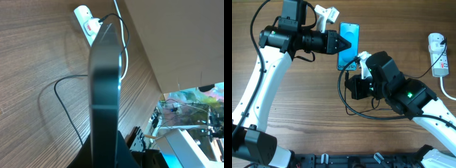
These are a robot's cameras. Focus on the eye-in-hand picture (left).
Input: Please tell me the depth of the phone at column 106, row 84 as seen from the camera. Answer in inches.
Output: Around 2.0 inches.
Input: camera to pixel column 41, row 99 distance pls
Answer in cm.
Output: I'd estimate 36.6 centimetres.
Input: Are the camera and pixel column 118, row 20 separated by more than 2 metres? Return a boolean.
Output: False
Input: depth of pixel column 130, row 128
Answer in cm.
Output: About 63.0 centimetres.
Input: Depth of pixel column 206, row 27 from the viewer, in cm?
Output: About 70.1 centimetres.
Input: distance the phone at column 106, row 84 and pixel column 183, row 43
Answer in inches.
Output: My estimate is 32.9 inches.
